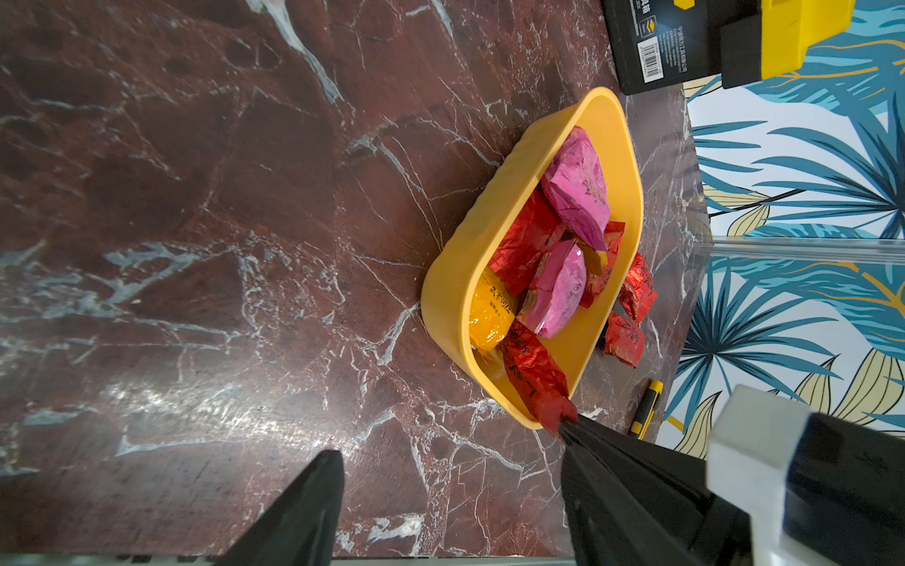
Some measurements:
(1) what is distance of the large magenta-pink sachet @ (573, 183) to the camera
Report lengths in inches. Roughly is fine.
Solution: 8in from the camera.
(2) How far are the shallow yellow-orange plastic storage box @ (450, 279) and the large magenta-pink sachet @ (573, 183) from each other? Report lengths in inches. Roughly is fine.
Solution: 4in
